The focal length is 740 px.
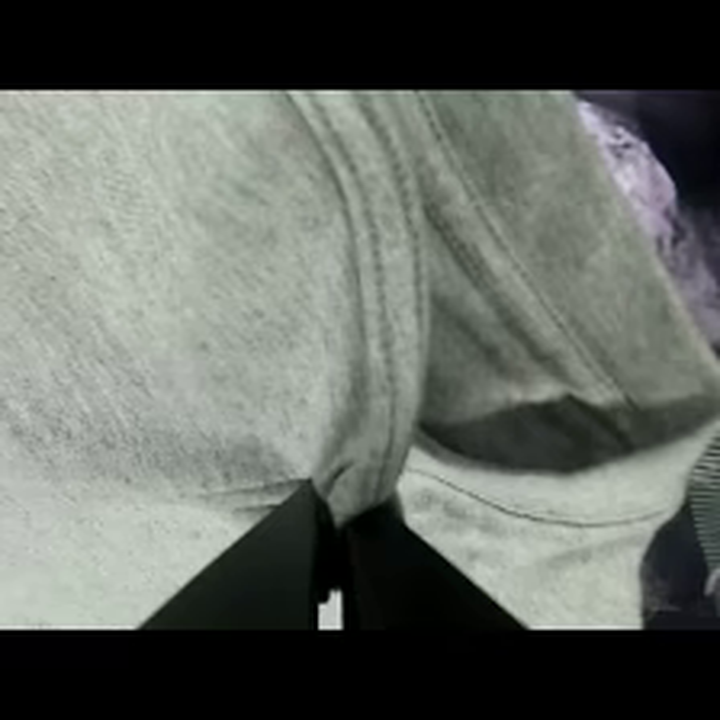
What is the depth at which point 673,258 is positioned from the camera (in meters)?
0.16

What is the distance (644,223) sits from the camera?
0.15 meters

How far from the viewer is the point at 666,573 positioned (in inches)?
9.16

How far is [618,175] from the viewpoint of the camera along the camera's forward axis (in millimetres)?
149

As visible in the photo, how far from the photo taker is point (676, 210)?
0.15m

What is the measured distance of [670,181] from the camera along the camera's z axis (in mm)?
149
